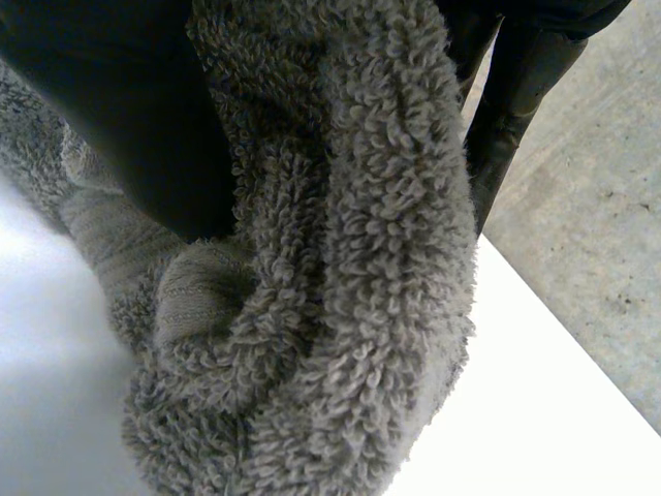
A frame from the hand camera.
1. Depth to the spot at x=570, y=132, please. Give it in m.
0.547
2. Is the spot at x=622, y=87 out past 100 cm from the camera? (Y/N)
N.
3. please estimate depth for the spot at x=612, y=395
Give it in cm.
45.2
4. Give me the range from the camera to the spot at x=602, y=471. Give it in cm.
27.5
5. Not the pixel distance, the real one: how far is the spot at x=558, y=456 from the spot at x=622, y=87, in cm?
48.7
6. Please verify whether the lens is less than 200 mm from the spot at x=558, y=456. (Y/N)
N.
